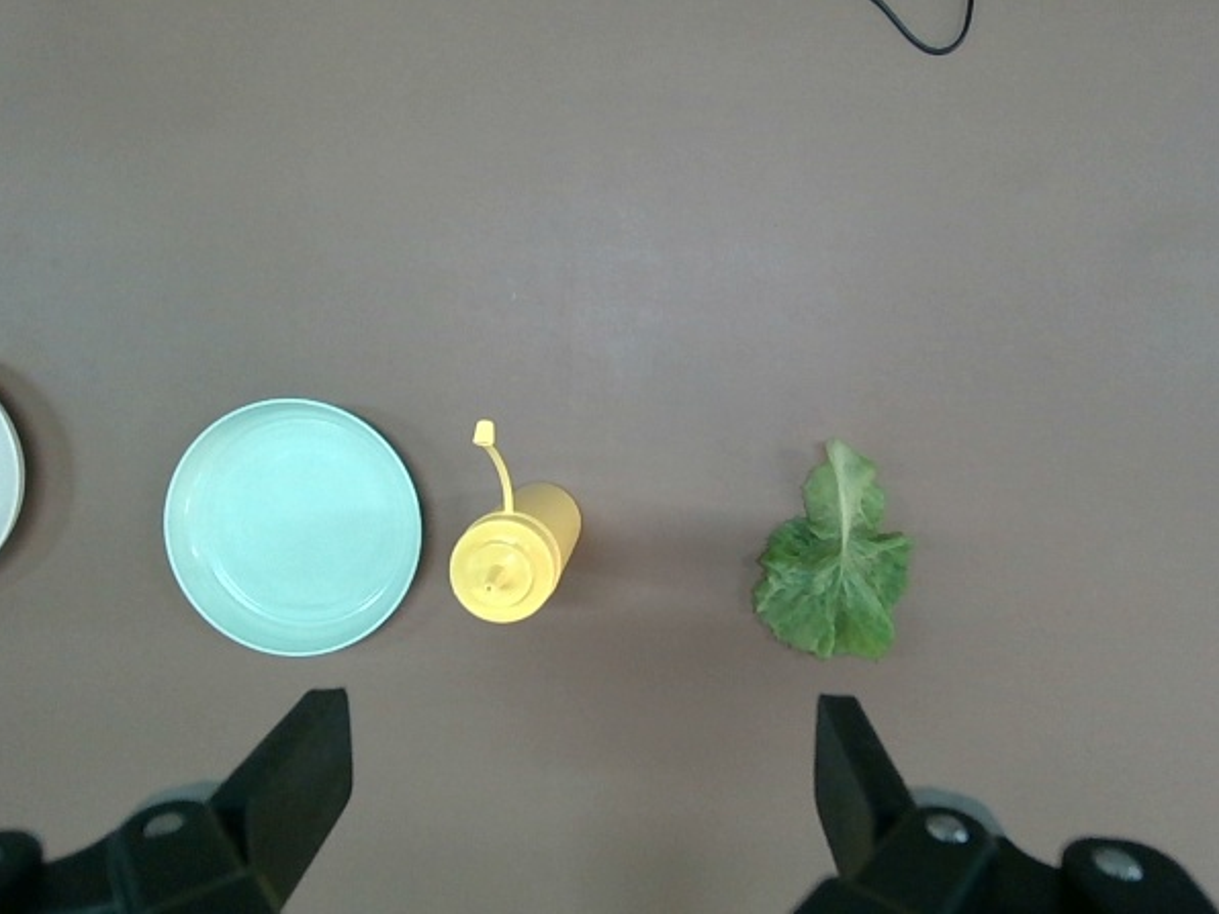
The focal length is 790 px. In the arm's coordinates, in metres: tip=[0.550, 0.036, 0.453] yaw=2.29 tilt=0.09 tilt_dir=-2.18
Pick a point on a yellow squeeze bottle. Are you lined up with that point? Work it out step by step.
Yellow squeeze bottle: pixel (508, 561)
Spot straight below the gripper: (637, 486)
Error right in the image ≈ -0.070 m
Error up in the image ≈ -0.024 m
Image right, in the arm's axes = (cos(yaw), sin(yaw)) = (cos(2.29), sin(2.29)) = (-0.659, 0.752)
Image up, in the arm's axes = (-sin(yaw), cos(yaw)) = (-0.752, -0.659)
Move = error right * image right + error up * image up = -0.070 * (-0.659, 0.752) + (-0.024) * (-0.752, -0.659) = (0.064, -0.037) m
Target = tip + move = (0.550, 0.036) + (0.064, -0.037) = (0.614, -0.001) m
Length of the move = sqrt(0.064^2 + (-0.037)^2) = 0.074 m
Lined up (within 0.02 m)? 0.074 >= 0.02, so no
